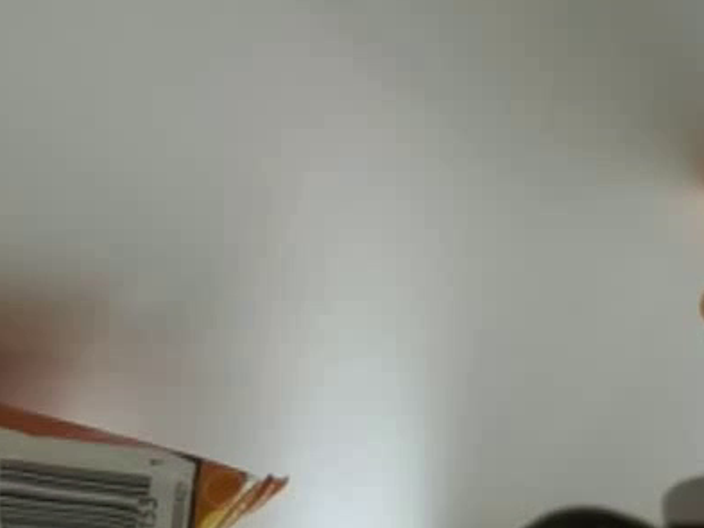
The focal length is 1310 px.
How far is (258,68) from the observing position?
16.6 centimetres

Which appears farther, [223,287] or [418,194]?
[223,287]

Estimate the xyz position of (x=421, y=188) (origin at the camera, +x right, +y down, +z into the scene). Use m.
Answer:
(0.010, -0.011, 0.187)

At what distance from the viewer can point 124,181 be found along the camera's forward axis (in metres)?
0.19

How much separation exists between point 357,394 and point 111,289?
2.07 inches

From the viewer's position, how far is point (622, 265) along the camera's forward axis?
20.3cm

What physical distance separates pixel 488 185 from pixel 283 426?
0.303 ft

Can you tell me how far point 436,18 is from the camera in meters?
0.16

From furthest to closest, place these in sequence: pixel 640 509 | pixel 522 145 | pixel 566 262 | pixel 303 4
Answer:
pixel 640 509 > pixel 566 262 > pixel 522 145 > pixel 303 4

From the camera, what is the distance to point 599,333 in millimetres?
223

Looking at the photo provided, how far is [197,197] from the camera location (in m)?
0.19

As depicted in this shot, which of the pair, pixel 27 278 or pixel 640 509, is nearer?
pixel 27 278

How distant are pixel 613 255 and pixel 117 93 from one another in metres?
0.08

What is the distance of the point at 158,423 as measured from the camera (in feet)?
0.86

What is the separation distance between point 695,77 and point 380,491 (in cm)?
15.2

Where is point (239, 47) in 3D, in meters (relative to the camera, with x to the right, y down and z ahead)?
(-0.013, -0.026, 0.163)

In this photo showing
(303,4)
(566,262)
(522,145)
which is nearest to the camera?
(303,4)

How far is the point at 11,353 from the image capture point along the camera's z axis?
0.776 feet

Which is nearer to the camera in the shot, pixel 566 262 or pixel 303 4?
pixel 303 4

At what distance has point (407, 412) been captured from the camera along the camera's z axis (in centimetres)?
25.4

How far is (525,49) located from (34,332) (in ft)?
0.35

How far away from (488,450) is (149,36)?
0.444 feet

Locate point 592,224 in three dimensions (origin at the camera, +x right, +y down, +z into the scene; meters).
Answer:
(0.036, -0.006, 0.193)
